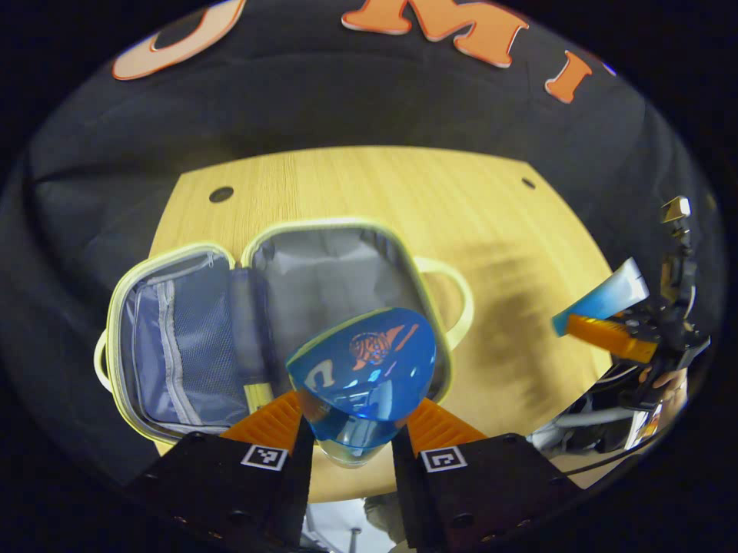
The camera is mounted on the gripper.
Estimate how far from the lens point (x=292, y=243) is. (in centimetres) 33.9 centimeters.
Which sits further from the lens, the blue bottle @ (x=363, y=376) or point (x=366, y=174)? Point (x=366, y=174).
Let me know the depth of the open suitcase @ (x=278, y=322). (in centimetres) 29.5 centimeters.
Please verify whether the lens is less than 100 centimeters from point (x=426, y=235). Yes.
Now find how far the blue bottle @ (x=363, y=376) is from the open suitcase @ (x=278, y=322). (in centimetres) 25.6 centimeters.
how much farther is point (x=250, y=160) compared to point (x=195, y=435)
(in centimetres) 43.7 centimeters.
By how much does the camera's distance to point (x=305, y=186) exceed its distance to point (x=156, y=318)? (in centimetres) 22.2 centimeters.
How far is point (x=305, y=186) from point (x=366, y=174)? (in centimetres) 14.3 centimeters.
